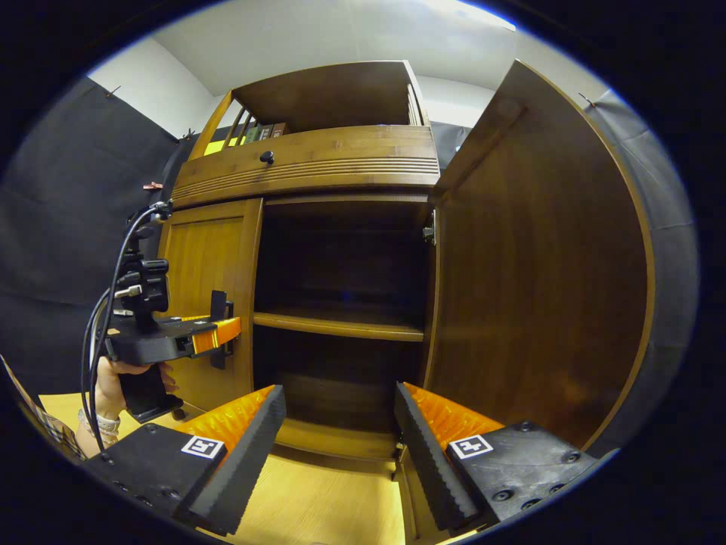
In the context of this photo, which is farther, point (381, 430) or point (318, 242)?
point (318, 242)

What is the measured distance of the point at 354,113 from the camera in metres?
0.723

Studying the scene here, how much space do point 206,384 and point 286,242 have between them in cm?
52.2

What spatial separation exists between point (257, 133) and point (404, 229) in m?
0.657

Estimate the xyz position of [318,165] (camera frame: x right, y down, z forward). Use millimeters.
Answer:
(-72, -210, 375)

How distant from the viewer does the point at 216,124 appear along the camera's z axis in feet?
1.686

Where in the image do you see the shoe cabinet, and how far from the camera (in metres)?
(338, 173), 0.367 metres

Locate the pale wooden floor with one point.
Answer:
(330, 508)

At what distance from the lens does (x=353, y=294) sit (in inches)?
27.62

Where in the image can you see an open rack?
(323, 94)

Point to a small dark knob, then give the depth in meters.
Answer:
(265,157), 0.373 meters

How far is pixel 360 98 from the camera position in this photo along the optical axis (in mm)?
636

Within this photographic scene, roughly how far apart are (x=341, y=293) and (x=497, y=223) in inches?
22.44

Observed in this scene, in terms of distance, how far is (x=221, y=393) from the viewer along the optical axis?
1.215 ft

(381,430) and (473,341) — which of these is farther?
(381,430)

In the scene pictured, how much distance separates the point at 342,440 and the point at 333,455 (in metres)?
0.051

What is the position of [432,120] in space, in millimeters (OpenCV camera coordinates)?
(402, -936, 1042)

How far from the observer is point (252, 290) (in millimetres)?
373

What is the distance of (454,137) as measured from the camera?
100.1 cm

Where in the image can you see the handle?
(218, 317)

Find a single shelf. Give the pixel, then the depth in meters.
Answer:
(338,326), 0.345 meters

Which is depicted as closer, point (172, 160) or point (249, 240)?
point (249, 240)

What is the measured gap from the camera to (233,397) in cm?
36.6
